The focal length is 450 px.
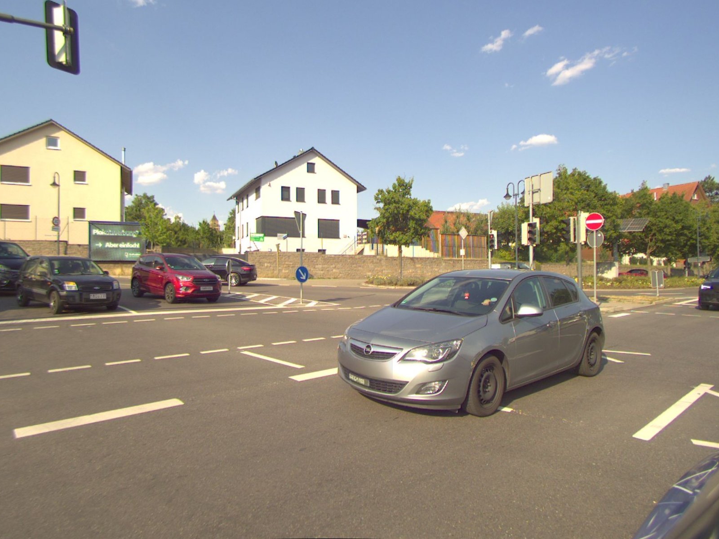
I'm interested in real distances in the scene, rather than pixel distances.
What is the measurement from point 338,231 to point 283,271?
37.9ft

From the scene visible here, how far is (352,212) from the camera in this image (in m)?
45.2

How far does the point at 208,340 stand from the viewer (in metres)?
8.21

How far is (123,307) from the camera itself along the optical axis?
41.9 ft

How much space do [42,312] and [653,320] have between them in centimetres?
1664

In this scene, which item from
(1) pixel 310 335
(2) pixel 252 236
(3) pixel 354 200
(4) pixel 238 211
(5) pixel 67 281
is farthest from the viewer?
(4) pixel 238 211

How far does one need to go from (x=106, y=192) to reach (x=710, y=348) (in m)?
38.2

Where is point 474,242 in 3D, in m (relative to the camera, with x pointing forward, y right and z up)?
(49.32, 12.35, 2.78)

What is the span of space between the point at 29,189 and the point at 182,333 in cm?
3253

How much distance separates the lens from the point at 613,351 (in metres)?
8.17

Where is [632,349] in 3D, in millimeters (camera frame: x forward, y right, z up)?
(8354, 4866, -1378)

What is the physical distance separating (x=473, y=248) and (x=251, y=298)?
119 feet

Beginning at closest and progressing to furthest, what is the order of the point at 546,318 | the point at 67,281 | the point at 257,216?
the point at 546,318
the point at 67,281
the point at 257,216

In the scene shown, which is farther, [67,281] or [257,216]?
[257,216]

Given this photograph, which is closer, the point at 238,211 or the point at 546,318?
the point at 546,318

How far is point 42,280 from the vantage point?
38.2 feet

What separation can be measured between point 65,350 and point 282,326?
4311mm

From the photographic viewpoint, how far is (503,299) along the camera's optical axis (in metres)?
5.16

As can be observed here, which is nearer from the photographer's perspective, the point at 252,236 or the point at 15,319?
the point at 15,319

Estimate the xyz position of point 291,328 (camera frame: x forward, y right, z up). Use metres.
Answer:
(9.80, -1.51, -1.26)

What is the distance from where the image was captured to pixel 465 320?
477cm

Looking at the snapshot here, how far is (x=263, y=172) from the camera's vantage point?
40.4 metres

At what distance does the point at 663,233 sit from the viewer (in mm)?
36518
